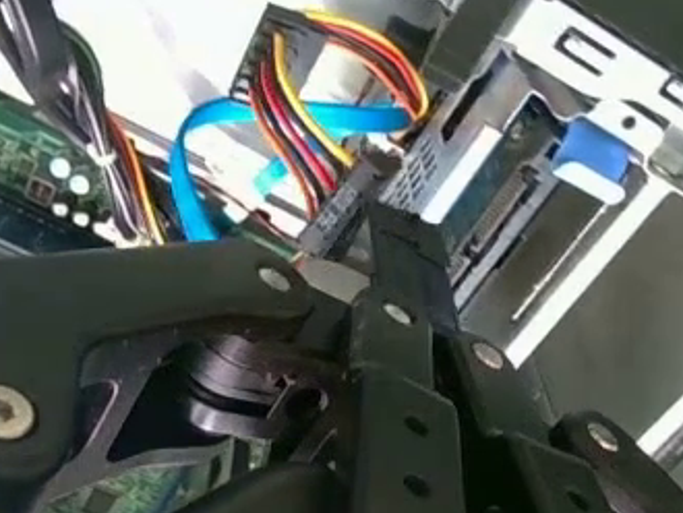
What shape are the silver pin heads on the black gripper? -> The silver pin heads are round.
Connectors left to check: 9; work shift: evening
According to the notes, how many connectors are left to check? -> There are 9 connectors left to check.
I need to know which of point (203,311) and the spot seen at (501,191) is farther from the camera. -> The spot seen at (501,191), by depth.
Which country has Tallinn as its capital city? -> Estonia
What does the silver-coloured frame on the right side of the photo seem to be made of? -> Metal
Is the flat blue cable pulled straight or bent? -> The flat blue cable is bent into a curve.
